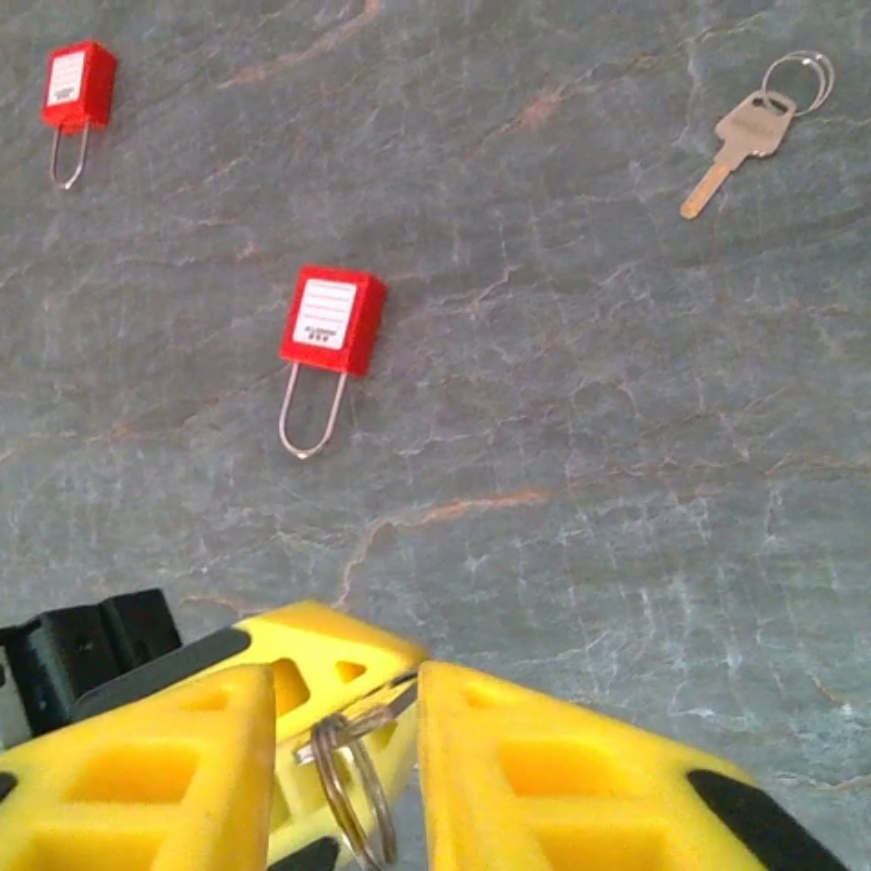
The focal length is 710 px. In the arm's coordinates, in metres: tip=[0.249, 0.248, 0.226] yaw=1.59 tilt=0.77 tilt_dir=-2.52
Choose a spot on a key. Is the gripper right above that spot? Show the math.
Key: pixel (750, 131)
Going straight down, the gripper lands at: (608, 592)
Offset right in the image ≈ 0.062 m
Offset up in the image ≈ 0.172 m
Image right, in the arm's axes = (cos(yaw), sin(yaw)) = (cos(1.59), sin(1.59)) = (-0.019, 1.000)
Image up, in the arm's axes = (-sin(yaw), cos(yaw)) = (-1.000, -0.019)
Move = offset right × image right + offset up × image up = 0.062 × (-0.019, 1.000) + 0.172 × (-1.000, -0.019) = (-0.173, 0.059) m
Goal = tip + move = (0.249, 0.248) + (-0.173, 0.059) = (0.076, 0.307) m
Distance to move = √((-0.173)² + 0.059²) = 0.183 m
Lined up (within 0.02 m)? 0.183 ≥ 0.02, so no
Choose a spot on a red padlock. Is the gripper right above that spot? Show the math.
Red padlock: pixel (334, 313)
Going straight down, the gripper lands at: (608, 592)
Offset right in the image ≈ -0.107 m
Offset up in the image ≈ 0.122 m
Image right, in the arm's axes = (cos(yaw), sin(yaw)) = (cos(1.59), sin(1.59)) = (-0.019, 1.000)
Image up, in the arm's axes = (-sin(yaw), cos(yaw)) = (-1.000, -0.019)
Move = offset right × image right + offset up × image up = -0.107 × (-0.019, 1.000) + 0.122 × (-1.000, -0.019) = (-0.120, -0.109) m
Goal = tip + move = (0.249, 0.248) + (-0.120, -0.109) = (0.129, 0.139) m
Distance to move = √((-0.120)² + (-0.109)²) = 0.162 m
Lined up (within 0.02 m)? 0.162 ≥ 0.02, so no
